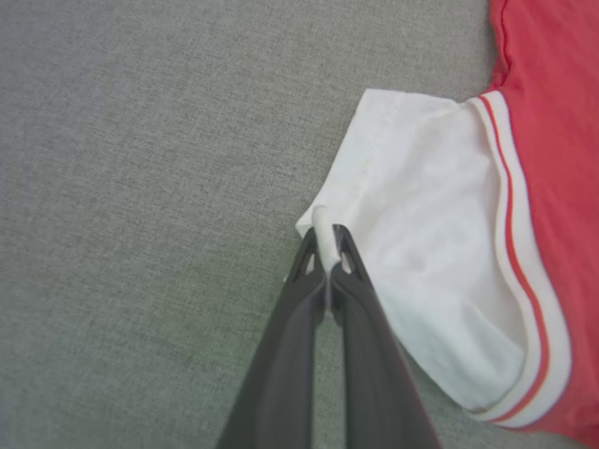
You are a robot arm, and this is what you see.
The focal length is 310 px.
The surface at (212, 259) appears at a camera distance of 5 inches.
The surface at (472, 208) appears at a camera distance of 5 inches.
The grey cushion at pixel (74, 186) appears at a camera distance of 5 inches.
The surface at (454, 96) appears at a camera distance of 6 inches.
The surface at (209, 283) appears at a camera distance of 5 inches.
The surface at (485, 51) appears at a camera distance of 7 inches.
